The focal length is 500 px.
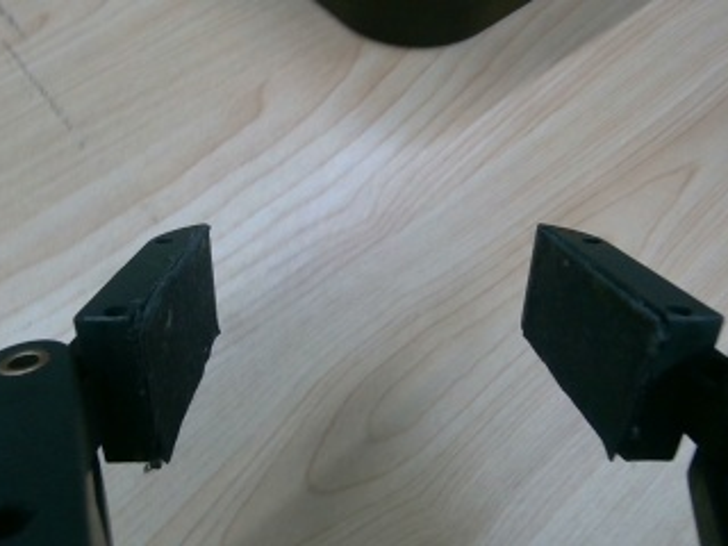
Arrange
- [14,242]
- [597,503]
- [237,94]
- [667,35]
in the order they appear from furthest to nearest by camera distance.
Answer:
[667,35] > [237,94] > [14,242] > [597,503]

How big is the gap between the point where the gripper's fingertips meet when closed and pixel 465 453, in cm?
6.3

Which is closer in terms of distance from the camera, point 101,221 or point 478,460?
point 478,460

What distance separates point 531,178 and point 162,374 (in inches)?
5.88

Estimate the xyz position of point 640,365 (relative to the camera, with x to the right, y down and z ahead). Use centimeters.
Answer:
(4.1, 1.4, 7.6)

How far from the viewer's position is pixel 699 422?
7.3 cm

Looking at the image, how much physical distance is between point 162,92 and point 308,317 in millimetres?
114

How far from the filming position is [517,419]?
14.7 cm

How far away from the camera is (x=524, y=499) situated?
0.454 ft

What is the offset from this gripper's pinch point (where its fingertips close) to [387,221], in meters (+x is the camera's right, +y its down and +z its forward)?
(0.004, -0.020, 0.061)

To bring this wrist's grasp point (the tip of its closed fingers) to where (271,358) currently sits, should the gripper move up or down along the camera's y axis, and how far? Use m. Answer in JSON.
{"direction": "down", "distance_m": 0.024}

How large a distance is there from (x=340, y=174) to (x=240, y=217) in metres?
0.039

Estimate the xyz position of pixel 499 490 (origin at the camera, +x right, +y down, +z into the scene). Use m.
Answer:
(0.037, 0.061, 0.139)

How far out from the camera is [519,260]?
0.554 ft

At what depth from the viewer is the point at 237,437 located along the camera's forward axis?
0.141m

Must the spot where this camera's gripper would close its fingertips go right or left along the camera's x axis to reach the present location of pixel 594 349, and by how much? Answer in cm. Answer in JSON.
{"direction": "right", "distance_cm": 3.6}

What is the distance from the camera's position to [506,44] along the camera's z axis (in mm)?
211

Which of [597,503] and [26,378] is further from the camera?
[597,503]

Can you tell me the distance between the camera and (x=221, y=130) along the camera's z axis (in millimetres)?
187

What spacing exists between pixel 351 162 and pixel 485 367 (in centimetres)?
8.6

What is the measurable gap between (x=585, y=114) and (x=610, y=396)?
148 mm

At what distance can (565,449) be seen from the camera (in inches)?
5.67

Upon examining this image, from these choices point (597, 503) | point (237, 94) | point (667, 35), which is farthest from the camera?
point (667, 35)

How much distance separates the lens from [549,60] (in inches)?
8.20

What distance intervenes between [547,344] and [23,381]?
3.58 inches

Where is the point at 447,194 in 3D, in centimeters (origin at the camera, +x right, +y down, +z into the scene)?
(2.9, -2.8, 17.8)

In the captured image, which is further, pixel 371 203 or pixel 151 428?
pixel 371 203
